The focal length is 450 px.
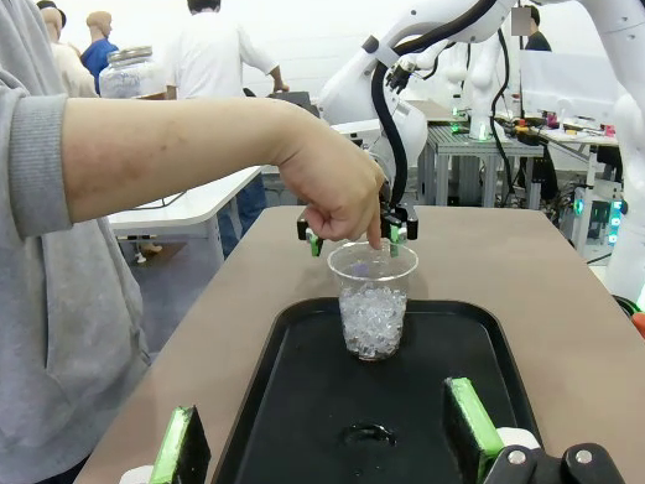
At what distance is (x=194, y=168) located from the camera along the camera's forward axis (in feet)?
1.004

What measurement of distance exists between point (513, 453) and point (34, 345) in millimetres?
426

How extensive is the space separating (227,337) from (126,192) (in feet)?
0.913

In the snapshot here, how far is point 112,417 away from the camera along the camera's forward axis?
0.483m

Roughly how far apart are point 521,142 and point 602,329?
203.3 cm

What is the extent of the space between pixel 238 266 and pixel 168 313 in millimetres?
1733

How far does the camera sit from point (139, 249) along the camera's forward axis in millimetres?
2938

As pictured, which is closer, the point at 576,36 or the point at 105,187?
the point at 105,187

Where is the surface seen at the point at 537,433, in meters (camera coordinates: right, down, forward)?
(0.189, 0.164, 0.334)

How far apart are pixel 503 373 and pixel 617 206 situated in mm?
2555

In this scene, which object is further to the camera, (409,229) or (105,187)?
(409,229)

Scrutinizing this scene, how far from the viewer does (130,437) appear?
36.7 cm

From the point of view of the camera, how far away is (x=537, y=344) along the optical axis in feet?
1.539

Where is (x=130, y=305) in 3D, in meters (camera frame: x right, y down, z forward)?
(-0.251, 0.081, 0.545)

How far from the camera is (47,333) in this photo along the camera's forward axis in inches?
15.10

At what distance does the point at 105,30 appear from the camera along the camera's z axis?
7.683ft

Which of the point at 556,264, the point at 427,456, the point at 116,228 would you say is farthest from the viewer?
the point at 116,228

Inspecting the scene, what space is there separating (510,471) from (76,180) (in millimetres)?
285

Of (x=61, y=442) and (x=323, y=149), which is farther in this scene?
(x=61, y=442)

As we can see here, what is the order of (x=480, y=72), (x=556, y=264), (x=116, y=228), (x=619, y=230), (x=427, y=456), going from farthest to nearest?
1. (x=480, y=72)
2. (x=116, y=228)
3. (x=619, y=230)
4. (x=556, y=264)
5. (x=427, y=456)

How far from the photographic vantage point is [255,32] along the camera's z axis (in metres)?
3.655

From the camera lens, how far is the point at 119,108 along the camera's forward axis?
0.916 feet

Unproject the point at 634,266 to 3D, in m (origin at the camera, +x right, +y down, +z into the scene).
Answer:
(0.576, 0.037, 0.686)
